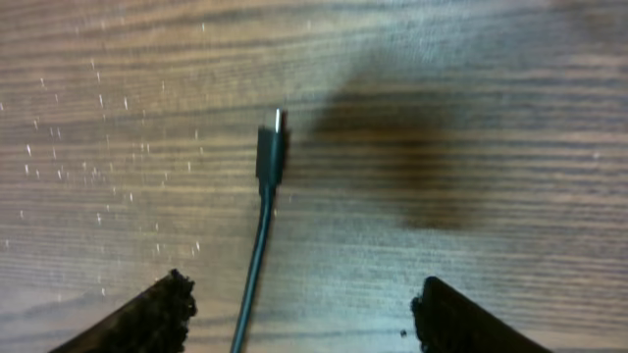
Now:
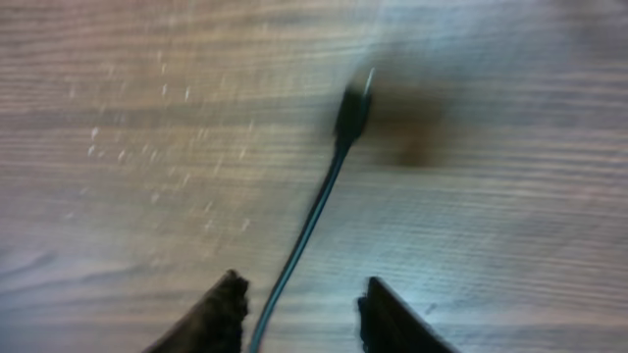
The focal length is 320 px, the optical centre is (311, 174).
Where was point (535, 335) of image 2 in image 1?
out of view
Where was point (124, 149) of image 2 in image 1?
[61, 167]
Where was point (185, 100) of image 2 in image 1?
[125, 111]
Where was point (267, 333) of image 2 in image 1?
out of view
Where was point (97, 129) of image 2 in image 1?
[31, 146]
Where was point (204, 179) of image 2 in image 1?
[149, 198]
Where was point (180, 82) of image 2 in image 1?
[117, 92]
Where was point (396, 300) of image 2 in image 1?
on the gripper
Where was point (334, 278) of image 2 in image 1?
[295, 305]
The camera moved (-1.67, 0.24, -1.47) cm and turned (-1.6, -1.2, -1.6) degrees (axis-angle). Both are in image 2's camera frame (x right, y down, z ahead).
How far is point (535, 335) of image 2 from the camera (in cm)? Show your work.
In image 1: out of view, so can't triangulate
Depth by eye ≈ 13.7 cm
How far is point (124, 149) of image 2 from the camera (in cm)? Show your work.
In image 1: (61, 167)
Lens distortion: small
Corrected for the turn = (61, 167) rotated by (1.6, 1.2, 1.6) degrees = (72, 151)
Shift in x = 72 - 124 = -52 px
Pixels from centre = 72 - 311 = -239 px
Depth = (focal length * move right - pixels from centre * move ahead) / shift = (320 * (-1.67) - (-239) * (-1.47)) / (-52) = (-534.4 - 351.33) / (-52) = -885.73 / (-52) = 17.0 cm
